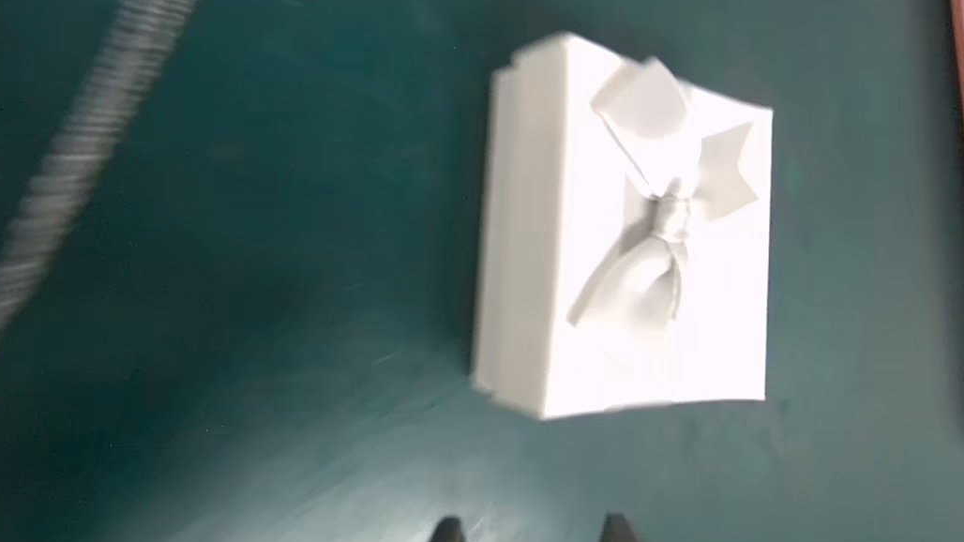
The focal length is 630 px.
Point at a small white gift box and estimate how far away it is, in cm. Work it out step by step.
Pixel: (622, 308)
Edges: (618, 407), (629, 61)
Apparent size = sqrt((629 - 618)**2 + (407 - 61)**2) = 346 px
Physical size ~ 6.9 cm
Distance = focal length * physical size / apparent size = 630 * 6.9 / 346 = 12.6 cm
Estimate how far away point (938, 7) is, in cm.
31.8
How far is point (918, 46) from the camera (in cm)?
30.3
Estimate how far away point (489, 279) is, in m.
0.146
